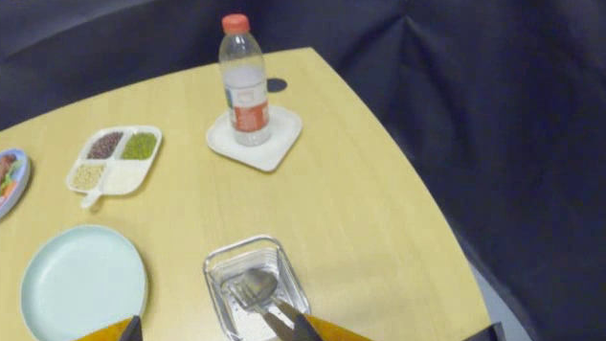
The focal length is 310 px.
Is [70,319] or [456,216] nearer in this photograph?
[70,319]

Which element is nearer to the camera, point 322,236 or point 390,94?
point 322,236

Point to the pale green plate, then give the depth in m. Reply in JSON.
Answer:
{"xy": [83, 284], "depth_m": 0.299}

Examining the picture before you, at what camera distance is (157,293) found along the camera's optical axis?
311 millimetres

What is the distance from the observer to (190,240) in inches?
14.44

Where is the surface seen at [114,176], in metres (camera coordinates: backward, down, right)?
(-0.425, 0.008, -0.297)

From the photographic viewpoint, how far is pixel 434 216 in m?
0.413

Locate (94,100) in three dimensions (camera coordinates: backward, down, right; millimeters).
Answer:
(-615, -214, -498)

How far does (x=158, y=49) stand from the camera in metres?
0.689

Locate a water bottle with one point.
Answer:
(244, 79)

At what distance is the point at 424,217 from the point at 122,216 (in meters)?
0.435

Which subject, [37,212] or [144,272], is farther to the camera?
[37,212]

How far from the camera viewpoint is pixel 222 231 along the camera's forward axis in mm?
381

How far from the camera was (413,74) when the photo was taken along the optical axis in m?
0.869

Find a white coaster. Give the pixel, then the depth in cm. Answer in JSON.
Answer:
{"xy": [284, 143], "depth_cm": 48.8}

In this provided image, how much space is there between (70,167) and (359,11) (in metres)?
0.850

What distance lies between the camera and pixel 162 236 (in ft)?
1.208

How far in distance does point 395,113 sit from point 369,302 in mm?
845

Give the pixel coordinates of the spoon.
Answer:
(258, 284)

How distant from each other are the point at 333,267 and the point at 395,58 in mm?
801

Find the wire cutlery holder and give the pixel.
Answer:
(220, 288)

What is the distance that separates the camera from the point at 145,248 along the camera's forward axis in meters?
0.353
